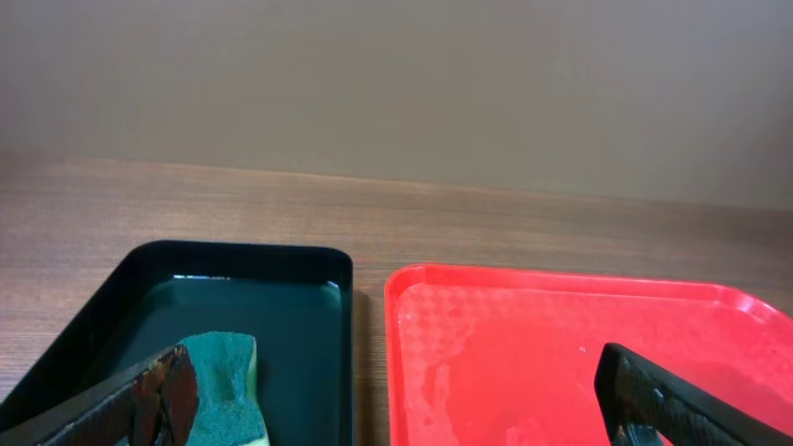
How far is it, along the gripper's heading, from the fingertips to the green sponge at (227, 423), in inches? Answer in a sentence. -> To be level with the green sponge at (227, 423), the gripper must still advance 3.1 in.
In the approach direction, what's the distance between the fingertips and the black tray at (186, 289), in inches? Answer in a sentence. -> The along-axis distance from the fingertips to the black tray at (186, 289) works out to 8.6 in.
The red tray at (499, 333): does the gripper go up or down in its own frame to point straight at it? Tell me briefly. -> Move the gripper down.
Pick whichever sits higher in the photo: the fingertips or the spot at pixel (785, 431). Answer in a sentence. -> The fingertips are higher in the photo.
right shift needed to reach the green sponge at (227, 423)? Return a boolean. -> False
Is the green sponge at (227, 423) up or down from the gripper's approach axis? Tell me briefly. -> It's down in the gripper's frame.
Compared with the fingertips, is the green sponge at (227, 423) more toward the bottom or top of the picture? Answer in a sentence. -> The green sponge at (227, 423) is nearer the bottom of the picture than the fingertips.
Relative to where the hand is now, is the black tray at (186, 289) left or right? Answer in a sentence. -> Compared with the jaws, the black tray at (186, 289) is off to the left.
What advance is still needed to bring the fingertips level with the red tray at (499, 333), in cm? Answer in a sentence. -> Depth-wise, along the approach, the red tray at (499, 333) lies in front of the fingers by 20.3 cm.
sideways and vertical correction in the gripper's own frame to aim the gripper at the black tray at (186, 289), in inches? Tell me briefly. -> It's 7.2 in left and 5.2 in down.
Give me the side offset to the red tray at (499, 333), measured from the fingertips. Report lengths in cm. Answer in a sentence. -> The arm's lateral step to align the jaws with the red tray at (499, 333) is 9.0 cm right.
